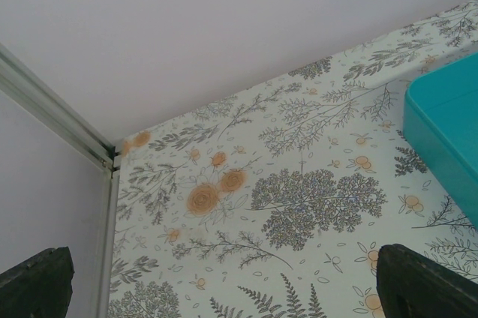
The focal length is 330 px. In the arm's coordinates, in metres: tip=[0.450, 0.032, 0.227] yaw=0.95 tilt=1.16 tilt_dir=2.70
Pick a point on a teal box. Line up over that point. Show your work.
Teal box: pixel (468, 115)
Where the gripper would land: below the picture
Offset right in the picture ~ 0.171 m
Offset up in the picture ~ 0.185 m
Picture right, in the arm's axes = (cos(yaw), sin(yaw)) = (cos(0.95), sin(0.95)) = (0.582, 0.813)
Picture up, in the arm's axes = (-sin(yaw), cos(yaw)) = (-0.813, 0.582)
Move = offset right * picture right + offset up * picture up = 0.171 * (0.582, 0.813) + 0.185 * (-0.813, 0.582) = (-0.051, 0.247) m
New position = tip + move = (0.450, 0.032) + (-0.051, 0.247) = (0.399, 0.279) m
Distance to move = sqrt((-0.051)**2 + 0.247**2) = 0.252 m
Lined up to begin with (within 0.02 m)? 0.252 >= 0.02, so no
